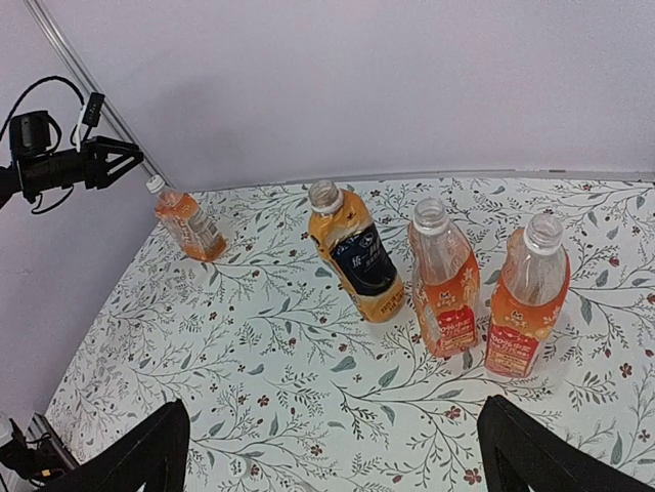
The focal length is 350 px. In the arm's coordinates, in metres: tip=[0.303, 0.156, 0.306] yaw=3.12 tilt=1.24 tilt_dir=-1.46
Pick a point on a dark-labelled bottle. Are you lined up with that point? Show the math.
Dark-labelled bottle: at (357, 257)
Going straight down, the gripper lands at: (437, 481)
Gap right in the picture ≈ -0.032 m
Gap up in the picture ≈ 0.212 m
Picture right, in the arm's axes = (cos(yaw), sin(yaw)) = (cos(3.12), sin(3.12)) = (-1.000, 0.022)
Picture up, in the arm's axes = (-sin(yaw), cos(yaw)) = (-0.022, -1.000)
Move = gap right · picture right + gap up · picture up = -0.032 · (-1.000, 0.022) + 0.212 · (-0.022, -1.000) = (0.027, -0.213) m
Target = tip + move = (0.303, 0.156) + (0.027, -0.213) = (0.330, -0.057) m
Length of the move = √(0.027² + (-0.213)²) = 0.215 m
Lined up (within 0.02 m)? 0.215 ≥ 0.02, so no
